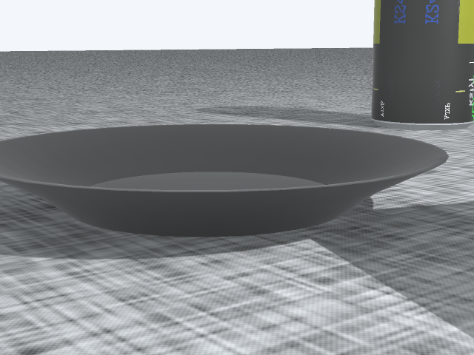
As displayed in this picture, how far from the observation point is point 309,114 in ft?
2.206

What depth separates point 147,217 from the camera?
0.796 ft

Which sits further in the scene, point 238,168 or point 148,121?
point 148,121

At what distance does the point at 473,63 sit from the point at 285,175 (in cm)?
26.6

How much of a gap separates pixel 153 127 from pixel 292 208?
154 millimetres

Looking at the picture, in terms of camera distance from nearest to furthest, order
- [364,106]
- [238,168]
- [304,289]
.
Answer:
1. [304,289]
2. [238,168]
3. [364,106]

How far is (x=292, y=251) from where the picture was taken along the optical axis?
0.236 m

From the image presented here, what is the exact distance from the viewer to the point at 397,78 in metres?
0.552

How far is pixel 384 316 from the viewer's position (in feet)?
0.592

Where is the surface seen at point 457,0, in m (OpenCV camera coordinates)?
(0.148, -0.119, 0.535)

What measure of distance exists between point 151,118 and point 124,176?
300 mm

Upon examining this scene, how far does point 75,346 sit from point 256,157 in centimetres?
20.7

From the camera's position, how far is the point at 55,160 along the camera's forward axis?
1.079ft

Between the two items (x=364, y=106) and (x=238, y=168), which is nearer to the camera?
(x=238, y=168)

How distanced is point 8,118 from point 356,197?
44.6cm

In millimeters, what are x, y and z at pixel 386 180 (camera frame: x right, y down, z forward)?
(44, 1, 236)

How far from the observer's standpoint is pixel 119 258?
229 mm

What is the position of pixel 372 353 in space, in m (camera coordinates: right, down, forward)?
(0.027, 0.035, 0.159)

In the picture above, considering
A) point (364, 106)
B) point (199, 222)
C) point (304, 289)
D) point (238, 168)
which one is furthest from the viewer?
point (364, 106)

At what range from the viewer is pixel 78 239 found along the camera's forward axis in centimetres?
25.0

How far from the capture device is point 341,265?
0.222 meters

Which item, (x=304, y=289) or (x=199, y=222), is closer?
(x=304, y=289)

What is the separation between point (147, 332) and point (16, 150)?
170 millimetres
